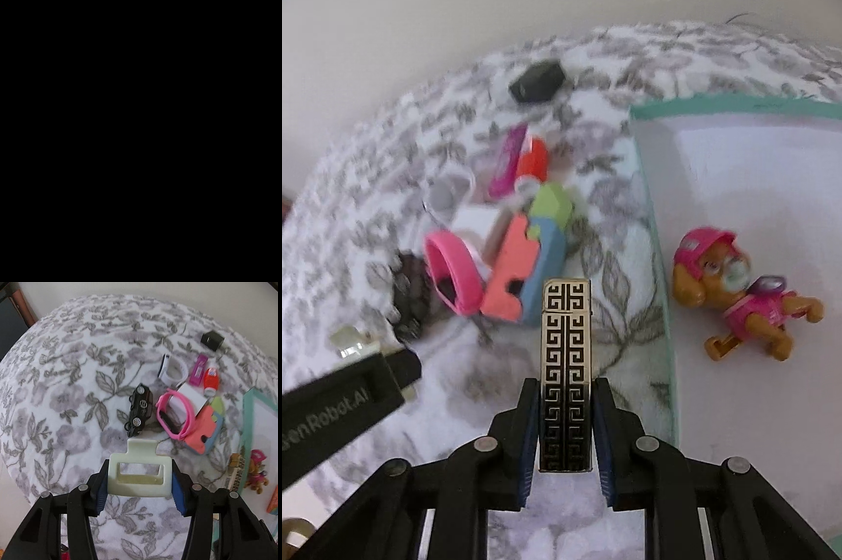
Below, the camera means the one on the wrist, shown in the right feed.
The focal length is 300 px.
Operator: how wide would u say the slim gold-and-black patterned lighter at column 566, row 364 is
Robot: roughly 2.0 centimetres
